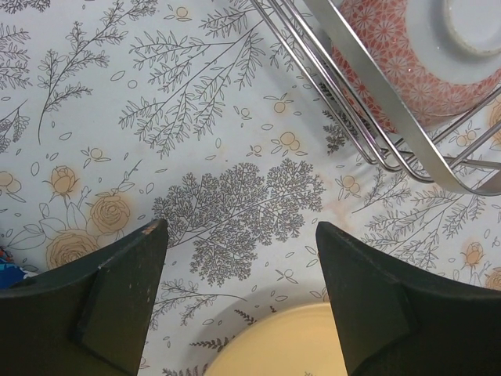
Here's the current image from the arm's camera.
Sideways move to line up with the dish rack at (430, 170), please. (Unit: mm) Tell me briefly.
85 mm right, roughly.
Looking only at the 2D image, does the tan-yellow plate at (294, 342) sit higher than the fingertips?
No.
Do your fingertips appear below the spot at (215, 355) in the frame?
No.
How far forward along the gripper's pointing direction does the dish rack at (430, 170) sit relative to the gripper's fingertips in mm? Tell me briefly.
About 13 mm along the axis.
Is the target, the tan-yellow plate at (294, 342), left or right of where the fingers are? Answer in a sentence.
For the tan-yellow plate at (294, 342), it's right.
